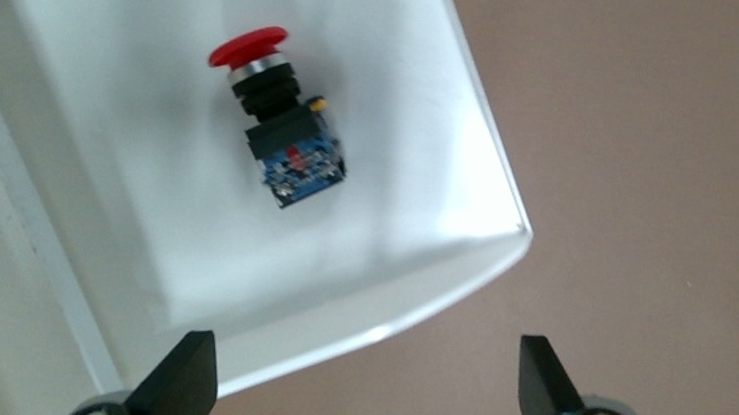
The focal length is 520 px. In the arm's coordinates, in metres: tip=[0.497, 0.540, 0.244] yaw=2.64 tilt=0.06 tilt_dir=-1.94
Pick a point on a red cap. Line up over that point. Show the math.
Red cap: pixel (257, 44)
Going straight down, the gripper lands at: (393, 217)
Error right in the image ~ -0.061 m
Error up in the image ~ 0.111 m
Image right, in the arm's axes = (cos(yaw), sin(yaw)) = (cos(2.64), sin(2.64)) = (-0.877, 0.481)
Image up, in the arm's axes = (-sin(yaw), cos(yaw)) = (-0.481, -0.877)
Move = error right * image right + error up * image up = -0.061 * (-0.877, 0.481) + 0.111 * (-0.481, -0.877) = (0.000, -0.127) m
Goal = tip + move = (0.497, 0.540) + (0.000, -0.127) = (0.497, 0.413) m
Distance to move = sqrt(0.000**2 + (-0.127)**2) = 0.127 m
Lined up before moving (within 0.02 m)? 0.127 >= 0.02, so no
